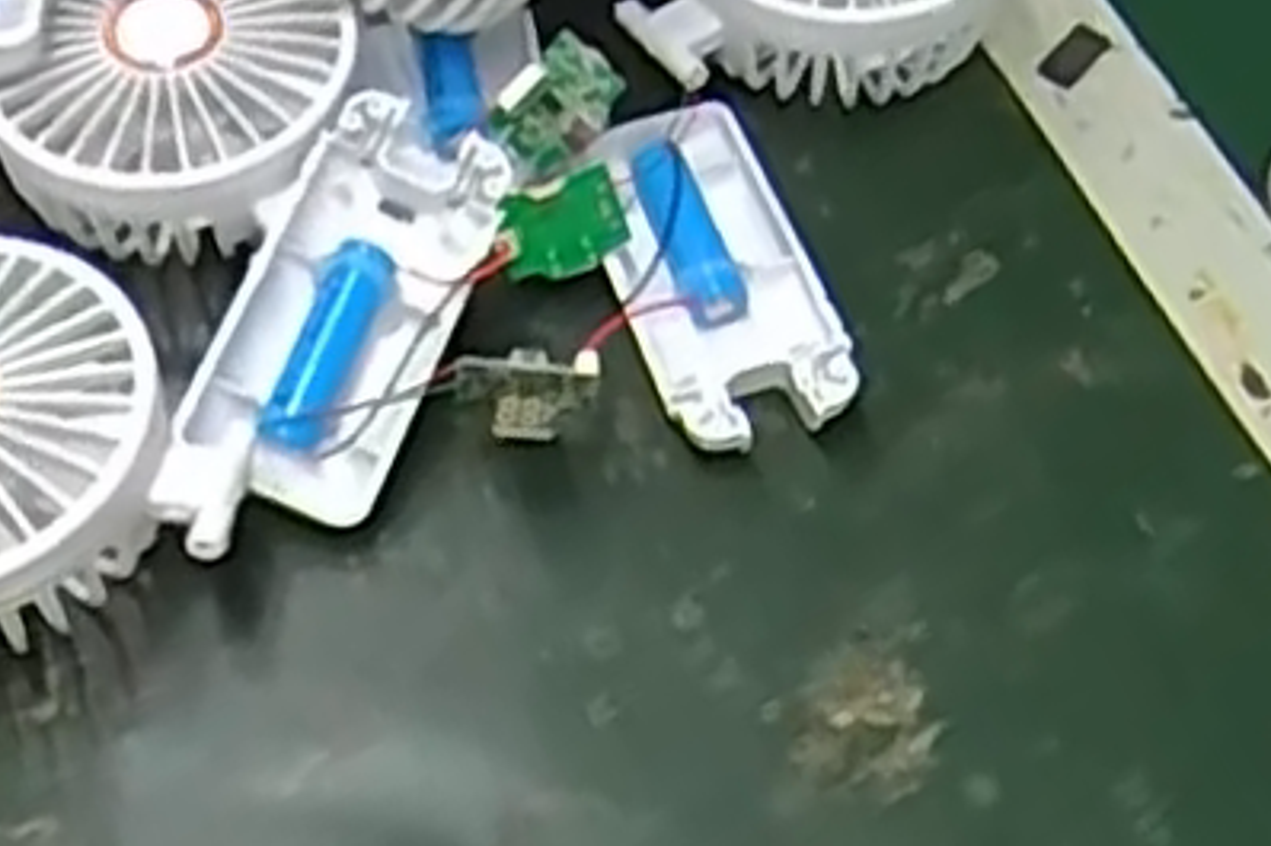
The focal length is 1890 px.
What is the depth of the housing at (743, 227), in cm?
44.1
